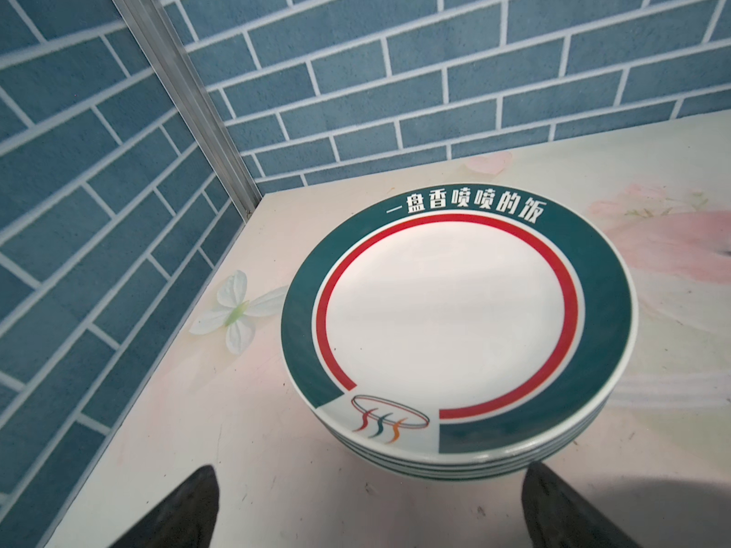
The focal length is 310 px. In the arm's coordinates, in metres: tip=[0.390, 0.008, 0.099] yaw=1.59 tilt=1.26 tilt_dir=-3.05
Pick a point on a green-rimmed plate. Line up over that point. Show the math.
Green-rimmed plate: at (460, 310)
Going straight down, the gripper lands at: (404, 538)
Error right in the picture ≈ 0.053 m
Error up in the picture ≈ 0.109 m
Picture right, in the arm's axes = (cos(yaw), sin(yaw)) = (cos(1.59), sin(1.59)) = (-0.019, 1.000)
Picture up, in the arm's axes = (-sin(yaw), cos(yaw)) = (-1.000, -0.019)
Move = error right * picture right + error up * picture up = 0.053 * (-0.019, 1.000) + 0.109 * (-1.000, -0.019) = (-0.110, 0.051) m
New position = tip + move = (0.390, 0.008) + (-0.110, 0.051) = (0.280, 0.059) m
Length of the move = sqrt((-0.110)^2 + 0.051^2) = 0.121 m
Lined up to begin with (within 0.02 m)? 0.121 >= 0.02, so no
